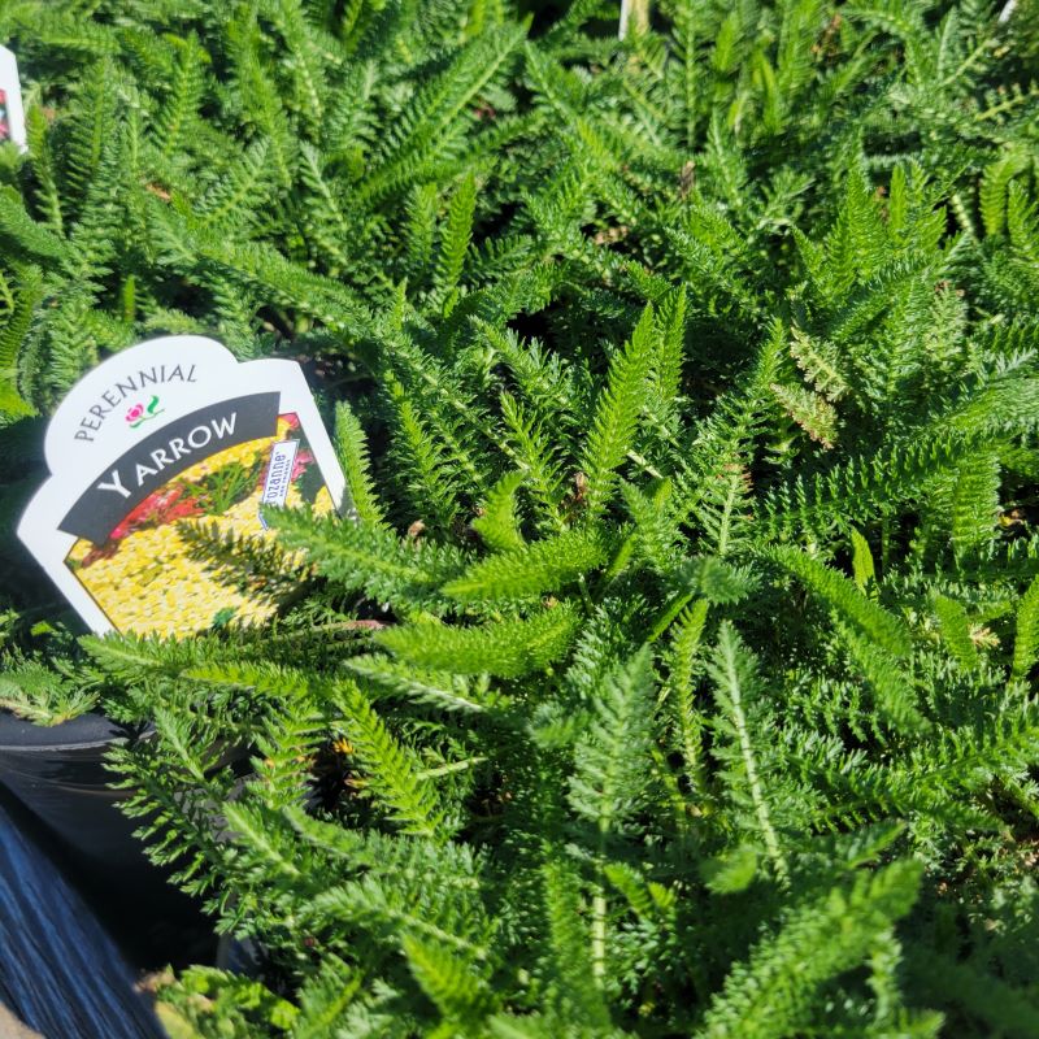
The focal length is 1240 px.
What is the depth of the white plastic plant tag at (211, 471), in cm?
26.0
